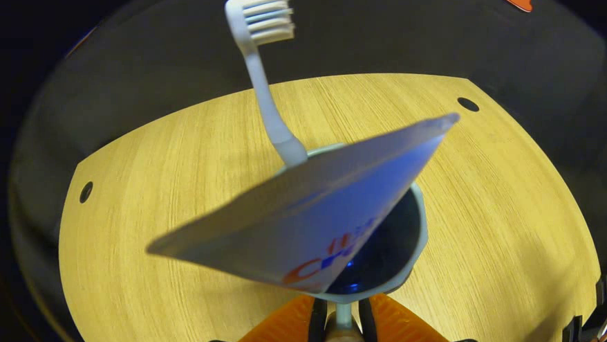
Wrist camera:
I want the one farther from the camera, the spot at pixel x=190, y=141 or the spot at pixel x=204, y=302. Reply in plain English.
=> The spot at pixel x=190, y=141 is farther.
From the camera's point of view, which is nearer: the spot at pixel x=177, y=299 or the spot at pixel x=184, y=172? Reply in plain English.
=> The spot at pixel x=177, y=299 is closer to the camera.
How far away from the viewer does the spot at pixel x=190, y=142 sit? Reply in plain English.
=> Somewhere near 368mm.
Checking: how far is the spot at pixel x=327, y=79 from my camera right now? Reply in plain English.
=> Approximately 415mm.
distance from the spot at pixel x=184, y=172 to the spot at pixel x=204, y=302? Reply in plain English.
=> Somewhere around 227mm.
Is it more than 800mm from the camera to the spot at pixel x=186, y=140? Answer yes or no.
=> No.
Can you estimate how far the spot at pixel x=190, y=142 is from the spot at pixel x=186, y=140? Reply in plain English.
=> roughly 14mm
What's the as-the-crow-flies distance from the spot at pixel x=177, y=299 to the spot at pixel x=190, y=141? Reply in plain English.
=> About 293mm, straight-line.
